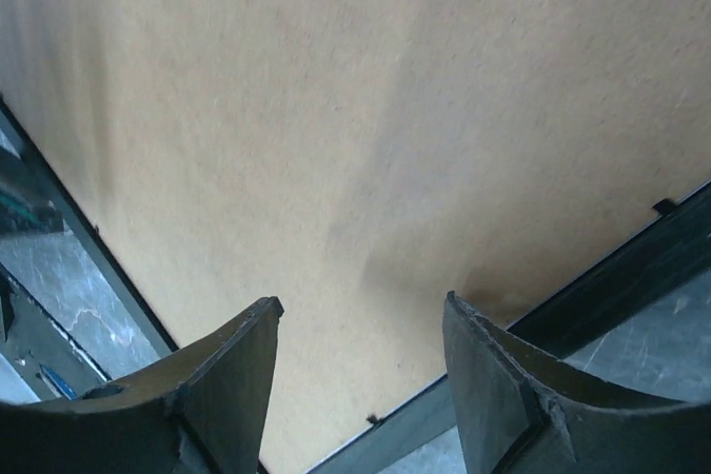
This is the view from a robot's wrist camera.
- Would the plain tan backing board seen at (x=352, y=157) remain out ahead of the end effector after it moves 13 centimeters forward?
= no
